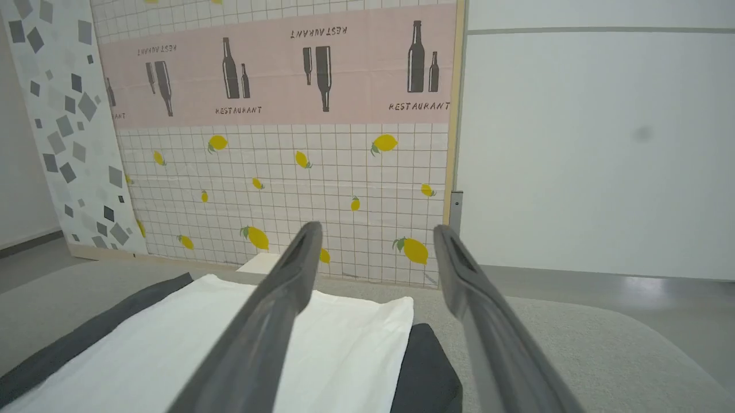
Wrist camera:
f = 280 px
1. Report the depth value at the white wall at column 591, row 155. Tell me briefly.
The white wall at column 591, row 155 is at a depth of 35.8 in.
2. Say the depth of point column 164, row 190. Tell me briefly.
The distance from the camera to point column 164, row 190 is 43.3 in.
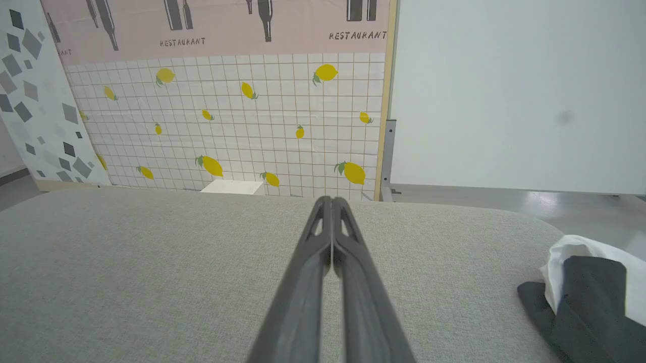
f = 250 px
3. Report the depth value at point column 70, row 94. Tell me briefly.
Point column 70, row 94 is at a depth of 38.8 in.
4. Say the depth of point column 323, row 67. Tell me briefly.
The distance from the camera to point column 323, row 67 is 31.4 in.
